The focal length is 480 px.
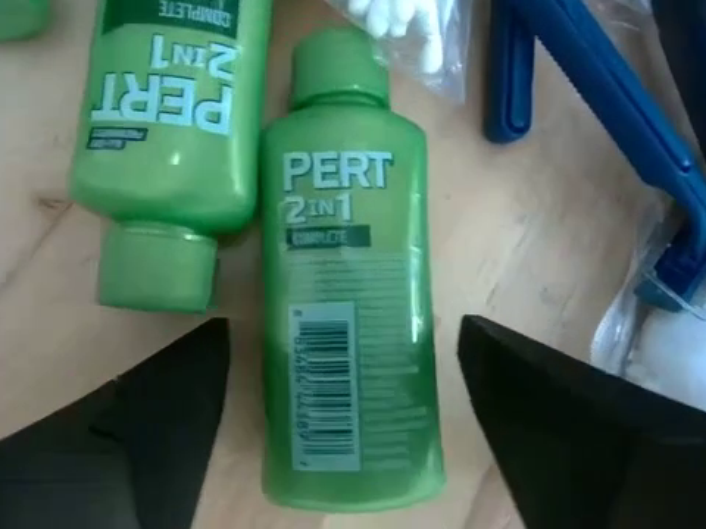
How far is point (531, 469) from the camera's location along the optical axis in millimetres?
84

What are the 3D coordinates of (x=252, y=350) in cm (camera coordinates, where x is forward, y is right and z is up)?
(11.0, -2.4, -2.0)

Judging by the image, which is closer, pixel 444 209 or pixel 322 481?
pixel 322 481

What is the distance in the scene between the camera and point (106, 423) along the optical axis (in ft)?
0.195

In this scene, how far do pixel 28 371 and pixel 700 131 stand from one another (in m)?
0.174

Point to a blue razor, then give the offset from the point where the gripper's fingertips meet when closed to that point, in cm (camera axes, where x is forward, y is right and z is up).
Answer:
(672,162), offset (1.6, 7.9, 4.4)

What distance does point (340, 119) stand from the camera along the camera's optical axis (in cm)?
9.5

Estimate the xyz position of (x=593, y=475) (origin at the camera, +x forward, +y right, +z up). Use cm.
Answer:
(6.9, 3.3, -2.9)

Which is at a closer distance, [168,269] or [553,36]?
[168,269]

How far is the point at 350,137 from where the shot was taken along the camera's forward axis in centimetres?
9.5

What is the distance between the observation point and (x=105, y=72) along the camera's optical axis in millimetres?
84

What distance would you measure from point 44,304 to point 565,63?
0.139 m

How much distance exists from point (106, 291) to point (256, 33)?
58mm

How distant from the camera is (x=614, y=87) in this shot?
12.5cm

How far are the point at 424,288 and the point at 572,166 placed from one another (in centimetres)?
7.2

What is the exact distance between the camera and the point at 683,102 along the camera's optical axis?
0.136m

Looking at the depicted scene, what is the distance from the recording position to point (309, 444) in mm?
89

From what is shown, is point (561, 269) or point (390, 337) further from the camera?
point (561, 269)
